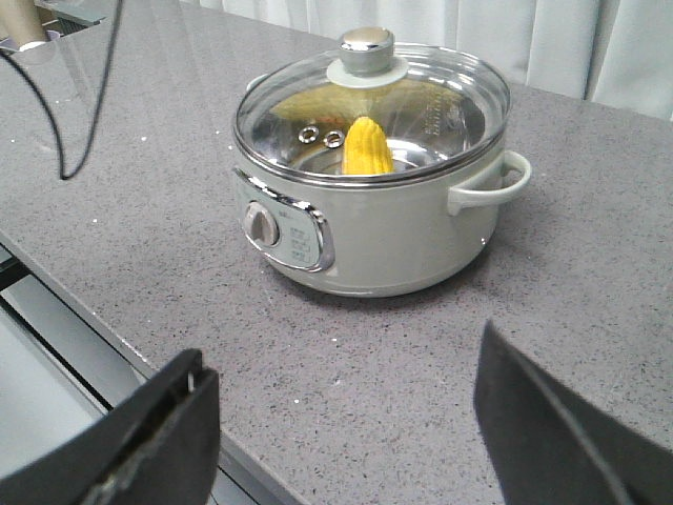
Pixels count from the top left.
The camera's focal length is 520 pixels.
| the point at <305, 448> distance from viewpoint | 14.4 in |
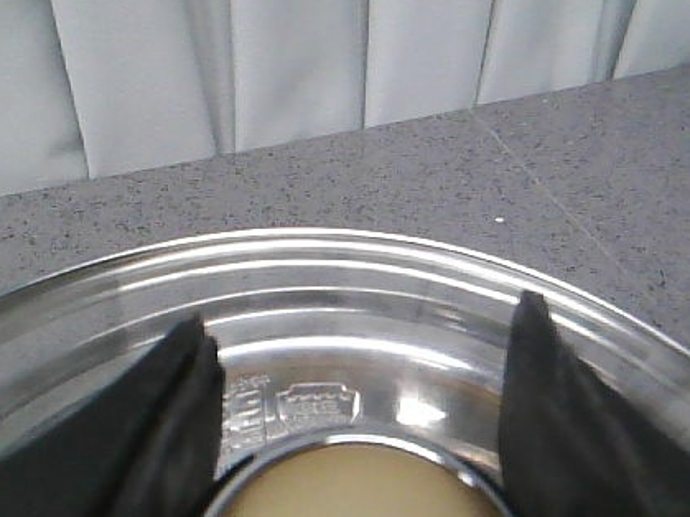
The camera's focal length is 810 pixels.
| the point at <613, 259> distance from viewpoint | 18.7 in |
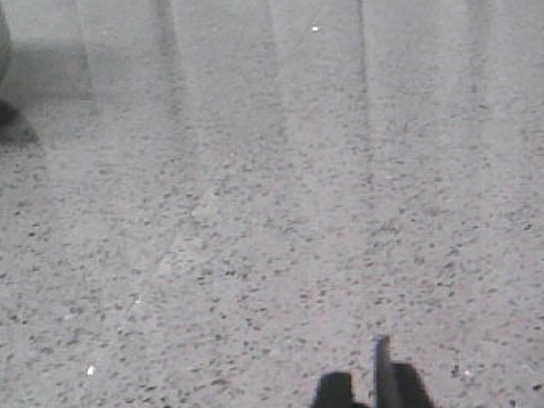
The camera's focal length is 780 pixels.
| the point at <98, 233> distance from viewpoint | 13.0 in |
